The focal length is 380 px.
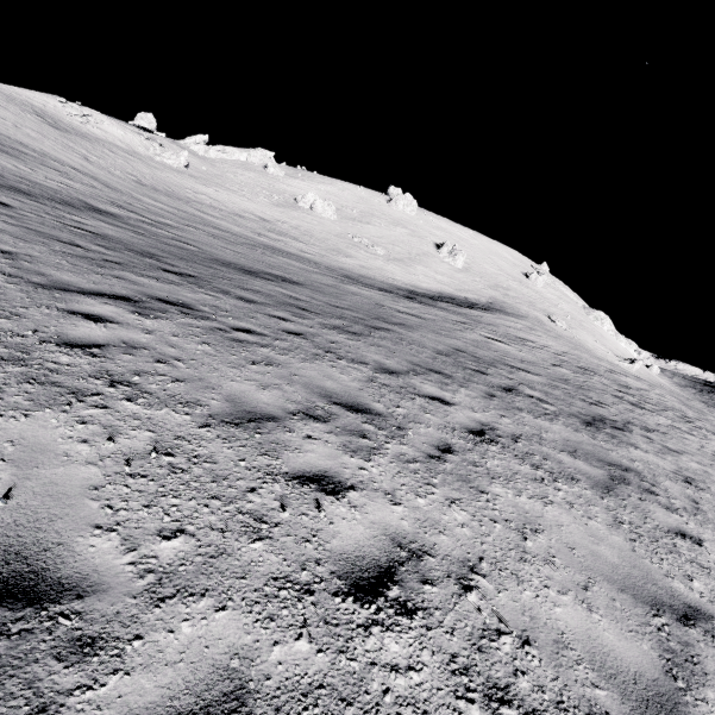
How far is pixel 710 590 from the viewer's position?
4.57 meters

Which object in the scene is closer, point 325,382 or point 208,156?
point 325,382

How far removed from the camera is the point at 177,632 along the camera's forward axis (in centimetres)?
204

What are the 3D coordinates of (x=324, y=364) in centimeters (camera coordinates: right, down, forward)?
(-60, 13, 676)

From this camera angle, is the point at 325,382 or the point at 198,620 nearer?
the point at 198,620

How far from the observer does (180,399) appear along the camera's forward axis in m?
4.05

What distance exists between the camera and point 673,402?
21.9m

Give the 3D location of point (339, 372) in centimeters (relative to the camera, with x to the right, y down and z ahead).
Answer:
(-32, 27, 665)

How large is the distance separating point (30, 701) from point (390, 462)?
3407mm

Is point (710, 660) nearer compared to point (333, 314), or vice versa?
point (710, 660)

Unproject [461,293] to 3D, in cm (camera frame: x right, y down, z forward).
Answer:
(1432, -892, 5312)

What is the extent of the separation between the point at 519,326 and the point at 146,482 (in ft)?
106

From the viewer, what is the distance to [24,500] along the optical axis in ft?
7.78

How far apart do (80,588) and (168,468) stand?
1.10 metres

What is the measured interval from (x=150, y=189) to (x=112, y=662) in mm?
41700

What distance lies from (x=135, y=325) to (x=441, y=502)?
4818 millimetres

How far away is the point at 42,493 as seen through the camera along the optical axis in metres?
2.46

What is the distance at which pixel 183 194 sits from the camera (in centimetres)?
4106

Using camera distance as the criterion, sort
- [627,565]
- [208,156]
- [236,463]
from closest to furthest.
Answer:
1. [236,463]
2. [627,565]
3. [208,156]

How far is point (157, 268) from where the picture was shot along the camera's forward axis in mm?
9508

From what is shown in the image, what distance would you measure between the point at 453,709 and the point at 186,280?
9.43 meters

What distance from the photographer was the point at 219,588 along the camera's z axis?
2.35 meters

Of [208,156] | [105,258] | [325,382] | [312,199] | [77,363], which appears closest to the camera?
[77,363]
